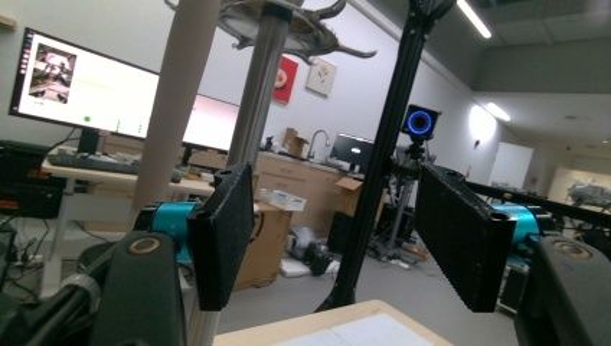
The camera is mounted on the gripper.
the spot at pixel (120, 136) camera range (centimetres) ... 154
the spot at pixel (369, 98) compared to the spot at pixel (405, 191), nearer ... spot at pixel (405, 191)
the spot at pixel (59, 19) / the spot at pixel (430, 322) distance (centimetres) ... 341
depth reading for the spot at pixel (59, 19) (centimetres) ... 223
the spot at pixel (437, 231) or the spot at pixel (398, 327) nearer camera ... spot at pixel (437, 231)
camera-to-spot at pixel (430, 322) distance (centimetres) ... 218
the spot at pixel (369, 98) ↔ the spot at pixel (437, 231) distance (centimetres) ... 430
